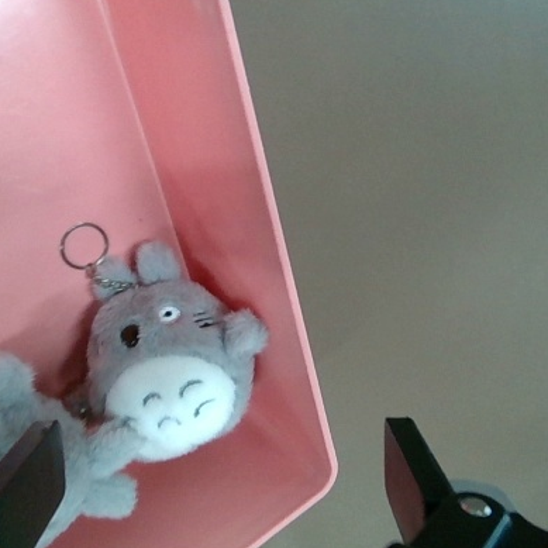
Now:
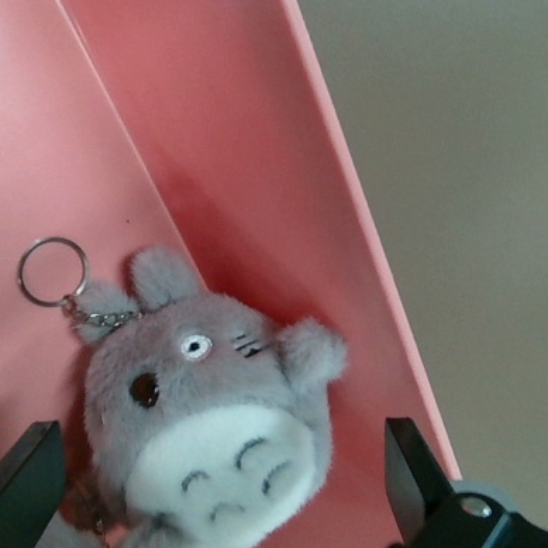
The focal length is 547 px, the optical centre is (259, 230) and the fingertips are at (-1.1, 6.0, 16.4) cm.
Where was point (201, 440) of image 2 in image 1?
[159, 373]
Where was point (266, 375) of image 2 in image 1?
[211, 341]
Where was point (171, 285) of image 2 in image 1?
[161, 269]
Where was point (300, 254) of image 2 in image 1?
[247, 266]
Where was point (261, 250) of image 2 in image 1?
[224, 258]
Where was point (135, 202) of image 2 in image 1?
[147, 205]
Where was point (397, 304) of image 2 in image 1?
[297, 310]
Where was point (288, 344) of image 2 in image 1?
[228, 323]
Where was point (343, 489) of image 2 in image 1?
[254, 430]
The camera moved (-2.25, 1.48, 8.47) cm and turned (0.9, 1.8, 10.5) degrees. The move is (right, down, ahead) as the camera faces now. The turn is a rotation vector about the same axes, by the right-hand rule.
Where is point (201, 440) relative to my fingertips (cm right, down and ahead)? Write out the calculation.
Match in image 1: (159, 373)
Lens distortion: small
Without the rotation = (159, 373) rotated by (-0.9, -1.8, -10.5) degrees = (170, 401)
Shift in y = 401 - 440 = -39 px
Pixels from centre = 401 - 230 = 171 px
Depth = (focal length * move down - pixels from centre * move ahead) / shift = (547 * 1.48 - 171 * 8.47) / (-39) = (809.56 - 1448.37) / (-39) = -638.81 / (-39) = 16.4 cm
Right of the camera = (x - centre x) * depth / focal length = (201 - 259) * 16.4 / 547 = -1.7 cm
Down from the camera = (y - centre y) * depth / focal length = (440 - 230) * 16.4 / 547 = 6.3 cm
Offset = (right, down, depth) - fingertips = (-1.7, 6.3, 16.4) - (-1.1, 6.0, 16.4) = (-0.6, 0.3, 0.0) cm
Would closing now pinch that exact spot? yes
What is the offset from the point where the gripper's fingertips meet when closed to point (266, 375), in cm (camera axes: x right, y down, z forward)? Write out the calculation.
Match in image 1: (211, 341)
Lens distortion: small
Without the rotation = (211, 341) rotated by (-0.9, -1.8, -10.5) degrees = (216, 359)
Shift in x = 216 - 266 = -50 px
Pixels from centre = 216 - 259 = -43 px
Depth = (focal length * move right - pixels from centre * move ahead) / shift = (547 * (-2.25) - (-43) * 8.47) / (-50) = (-1230.75 - (-364.21)) / (-50) = -866.54 / (-50) = 17.3 cm
Right of the camera = (x - centre x) * depth / focal length = (266 - 259) * 17.3 / 547 = 0.2 cm
Down from the camera = (y - centre y) * depth / focal length = (375 - 230) * 17.3 / 547 = 4.6 cm
Offset = (right, down, depth) - fingertips = (0.2, 4.6, 17.3) - (-1.1, 6.0, 16.4) = (1.3, -1.4, 0.9) cm
Would closing now pinch that exact spot? maybe
